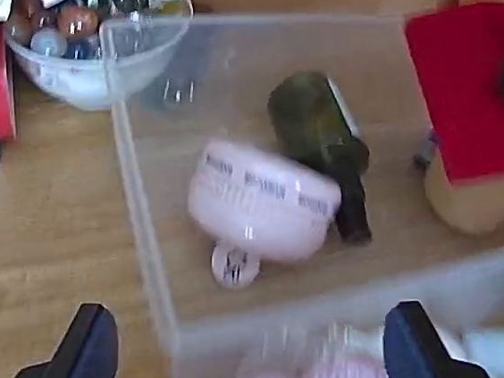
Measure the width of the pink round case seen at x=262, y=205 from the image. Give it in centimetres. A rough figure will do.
Around 6 cm

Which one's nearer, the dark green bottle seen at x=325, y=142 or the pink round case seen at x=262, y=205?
The pink round case

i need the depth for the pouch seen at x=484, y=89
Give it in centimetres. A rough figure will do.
Around 20 cm

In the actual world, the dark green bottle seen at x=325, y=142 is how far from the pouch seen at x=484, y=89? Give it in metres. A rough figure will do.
Around 0.08 m

